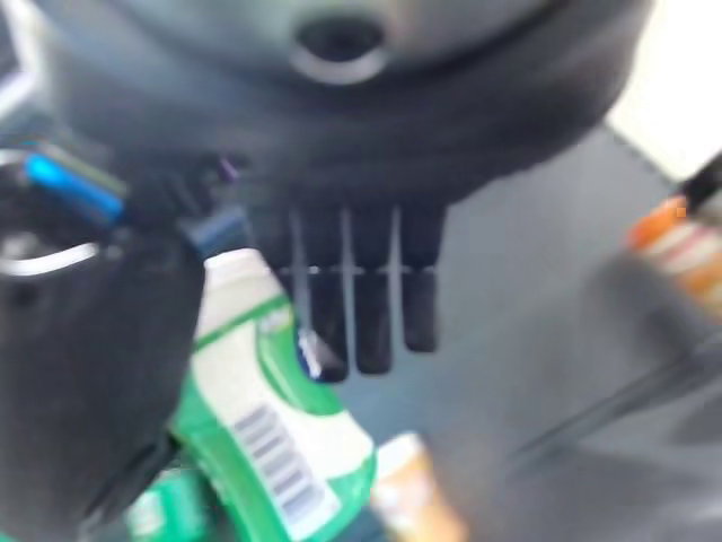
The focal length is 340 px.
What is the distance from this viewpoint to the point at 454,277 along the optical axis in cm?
42.5

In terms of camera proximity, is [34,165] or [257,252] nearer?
[34,165]

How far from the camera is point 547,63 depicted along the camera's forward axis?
0.152 feet

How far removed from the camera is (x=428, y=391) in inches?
15.35

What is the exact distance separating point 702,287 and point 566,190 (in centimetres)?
17.7

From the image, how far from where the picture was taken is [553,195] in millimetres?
426

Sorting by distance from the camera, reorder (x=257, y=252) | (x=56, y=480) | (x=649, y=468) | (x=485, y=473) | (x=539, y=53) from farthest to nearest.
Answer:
(x=485, y=473) > (x=649, y=468) > (x=257, y=252) > (x=56, y=480) > (x=539, y=53)

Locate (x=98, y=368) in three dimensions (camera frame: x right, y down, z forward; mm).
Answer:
(-49, 16, 64)

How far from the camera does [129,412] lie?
0.071 meters

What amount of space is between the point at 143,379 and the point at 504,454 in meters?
0.370

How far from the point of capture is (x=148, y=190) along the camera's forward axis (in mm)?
65

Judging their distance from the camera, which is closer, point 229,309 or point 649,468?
point 229,309

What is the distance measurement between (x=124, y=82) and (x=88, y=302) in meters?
0.037

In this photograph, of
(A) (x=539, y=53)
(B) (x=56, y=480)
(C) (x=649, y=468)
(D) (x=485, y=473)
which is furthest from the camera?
(D) (x=485, y=473)

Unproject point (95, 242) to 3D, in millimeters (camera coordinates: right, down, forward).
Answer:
(-48, -8, 62)

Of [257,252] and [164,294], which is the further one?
[257,252]

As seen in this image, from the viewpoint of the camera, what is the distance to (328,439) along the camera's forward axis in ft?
0.304

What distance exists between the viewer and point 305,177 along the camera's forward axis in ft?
0.200

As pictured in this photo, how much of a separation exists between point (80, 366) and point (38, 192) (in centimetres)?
3.2

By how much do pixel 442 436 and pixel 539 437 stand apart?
96 mm

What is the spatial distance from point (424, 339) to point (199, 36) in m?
0.095

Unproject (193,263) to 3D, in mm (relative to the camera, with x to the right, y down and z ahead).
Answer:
(-35, -4, 72)

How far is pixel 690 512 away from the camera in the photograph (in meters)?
0.129
